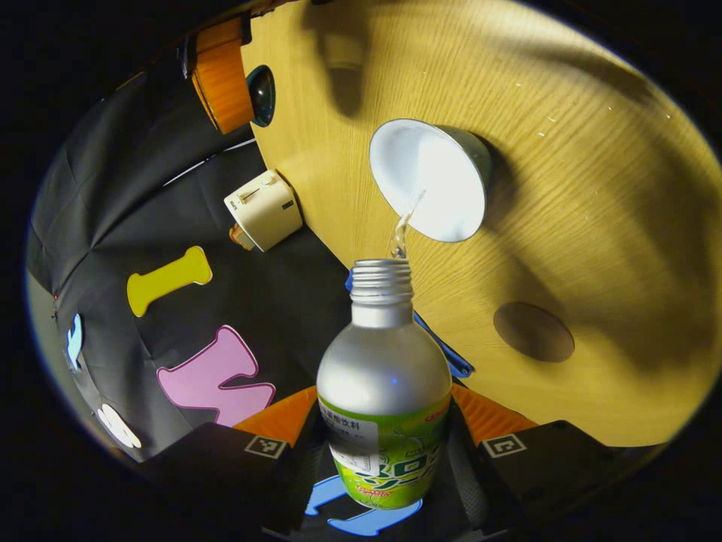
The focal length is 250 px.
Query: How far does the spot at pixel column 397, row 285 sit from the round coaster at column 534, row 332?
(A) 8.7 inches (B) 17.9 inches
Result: (A)
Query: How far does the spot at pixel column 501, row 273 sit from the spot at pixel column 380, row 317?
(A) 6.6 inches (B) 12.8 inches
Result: (A)
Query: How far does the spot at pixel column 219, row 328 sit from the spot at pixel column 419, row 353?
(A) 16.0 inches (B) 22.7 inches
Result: (B)
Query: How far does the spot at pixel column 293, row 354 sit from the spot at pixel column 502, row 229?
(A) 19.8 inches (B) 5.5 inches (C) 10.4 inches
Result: (A)
